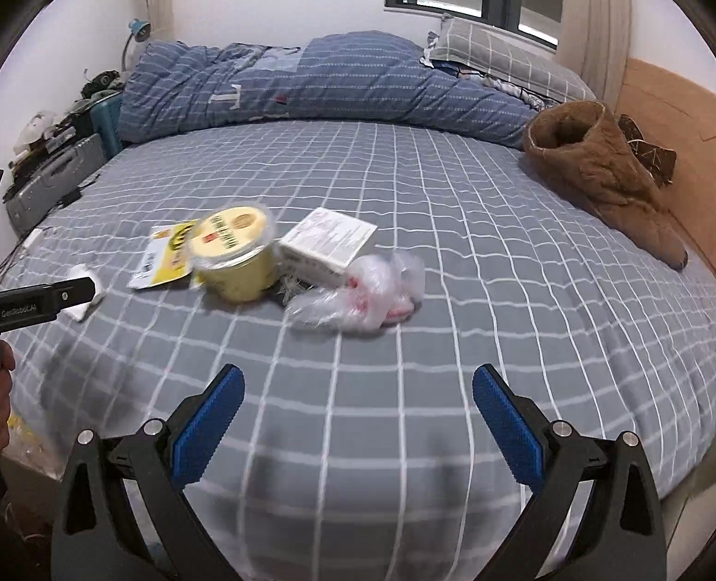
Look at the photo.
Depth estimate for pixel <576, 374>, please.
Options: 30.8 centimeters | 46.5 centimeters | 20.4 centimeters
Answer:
20.4 centimeters
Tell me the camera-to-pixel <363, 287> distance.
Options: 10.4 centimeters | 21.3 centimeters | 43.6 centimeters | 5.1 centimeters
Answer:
21.3 centimeters
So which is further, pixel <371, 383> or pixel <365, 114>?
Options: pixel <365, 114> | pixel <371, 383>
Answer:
pixel <365, 114>
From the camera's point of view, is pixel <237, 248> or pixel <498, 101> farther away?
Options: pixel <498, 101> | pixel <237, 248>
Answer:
pixel <498, 101>
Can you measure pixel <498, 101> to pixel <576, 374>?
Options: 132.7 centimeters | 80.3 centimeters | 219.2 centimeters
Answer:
80.3 centimeters
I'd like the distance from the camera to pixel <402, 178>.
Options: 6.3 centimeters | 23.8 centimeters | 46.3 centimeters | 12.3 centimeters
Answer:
46.3 centimeters
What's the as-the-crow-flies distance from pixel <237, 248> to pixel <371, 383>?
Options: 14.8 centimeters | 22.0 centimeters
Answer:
14.8 centimeters
